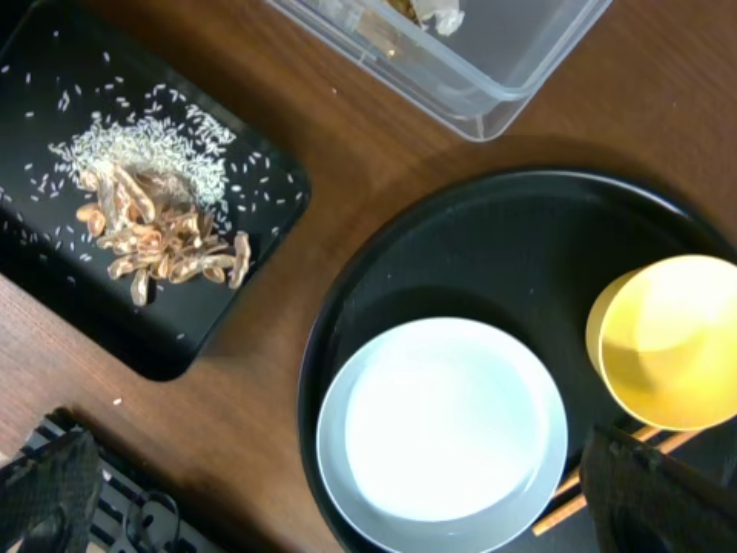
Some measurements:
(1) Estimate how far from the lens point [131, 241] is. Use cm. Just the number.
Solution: 36.6
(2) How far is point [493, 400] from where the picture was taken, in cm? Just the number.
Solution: 39.1
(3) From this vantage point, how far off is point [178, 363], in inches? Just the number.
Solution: 15.0
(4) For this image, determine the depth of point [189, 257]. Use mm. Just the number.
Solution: 367
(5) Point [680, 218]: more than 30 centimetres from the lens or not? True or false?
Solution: true
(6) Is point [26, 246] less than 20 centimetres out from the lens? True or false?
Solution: false
